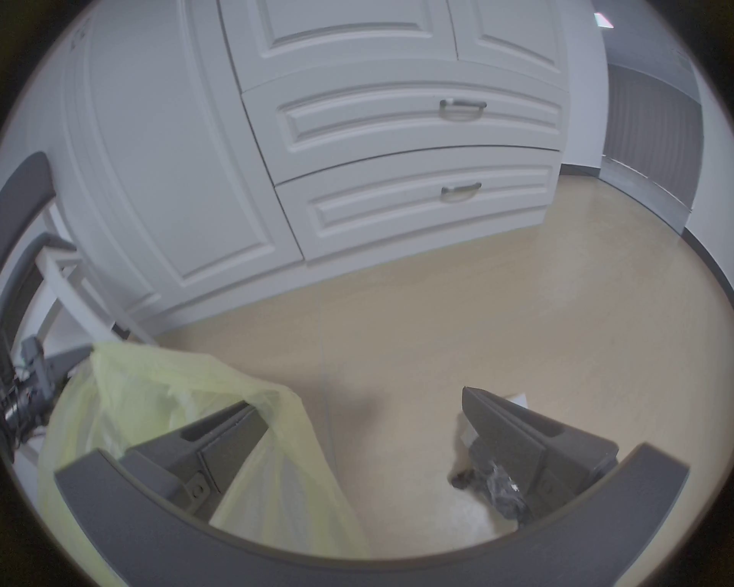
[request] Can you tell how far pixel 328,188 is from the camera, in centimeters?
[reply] 35.9 centimeters
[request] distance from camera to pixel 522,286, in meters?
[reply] 0.386 meters
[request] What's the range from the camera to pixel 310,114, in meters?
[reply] 0.257 meters
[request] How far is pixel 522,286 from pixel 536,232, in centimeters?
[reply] 30.2 centimeters
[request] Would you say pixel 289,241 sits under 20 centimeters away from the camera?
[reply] no
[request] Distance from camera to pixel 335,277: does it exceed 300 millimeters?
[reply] yes
